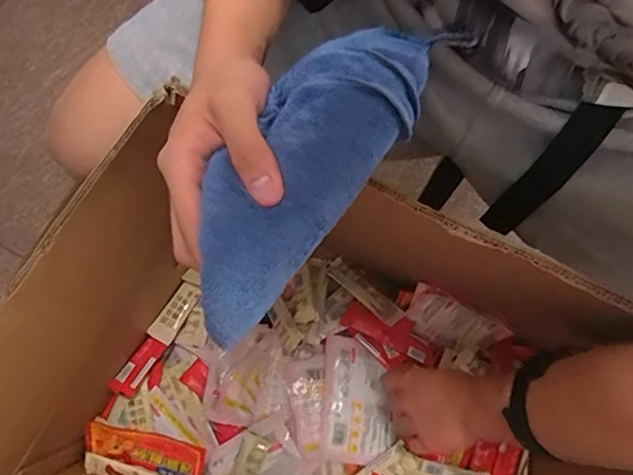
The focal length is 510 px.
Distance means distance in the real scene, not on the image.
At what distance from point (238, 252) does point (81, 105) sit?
292mm

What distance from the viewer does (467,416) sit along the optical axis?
0.519m

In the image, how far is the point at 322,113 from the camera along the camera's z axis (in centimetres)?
28.4

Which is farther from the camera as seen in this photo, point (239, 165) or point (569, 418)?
point (569, 418)

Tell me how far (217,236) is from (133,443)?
18.18 inches

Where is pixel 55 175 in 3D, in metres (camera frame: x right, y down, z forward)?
(-0.539, -0.131, 1.045)

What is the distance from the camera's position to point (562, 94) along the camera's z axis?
40.2 centimetres

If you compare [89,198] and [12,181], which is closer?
[89,198]

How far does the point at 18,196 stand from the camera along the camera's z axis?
3.381 feet

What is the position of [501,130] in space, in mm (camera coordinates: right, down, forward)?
(174, -101, 469)

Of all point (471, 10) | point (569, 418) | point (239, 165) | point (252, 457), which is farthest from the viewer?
point (252, 457)

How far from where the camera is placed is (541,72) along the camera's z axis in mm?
384

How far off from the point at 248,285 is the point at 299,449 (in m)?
0.447

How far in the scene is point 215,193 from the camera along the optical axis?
0.278 m

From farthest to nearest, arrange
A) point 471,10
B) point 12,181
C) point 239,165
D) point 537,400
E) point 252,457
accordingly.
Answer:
1. point 12,181
2. point 252,457
3. point 537,400
4. point 471,10
5. point 239,165

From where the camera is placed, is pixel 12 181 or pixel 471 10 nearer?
pixel 471 10

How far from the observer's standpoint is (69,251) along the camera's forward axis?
0.384 metres

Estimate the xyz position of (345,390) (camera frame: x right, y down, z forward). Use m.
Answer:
(0.038, 0.195, 0.684)

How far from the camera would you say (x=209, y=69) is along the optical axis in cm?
31.0

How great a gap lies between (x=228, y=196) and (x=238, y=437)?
0.461 meters

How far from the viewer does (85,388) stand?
23.58 inches

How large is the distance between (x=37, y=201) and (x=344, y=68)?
0.946 meters

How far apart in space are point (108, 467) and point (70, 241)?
38.6 centimetres
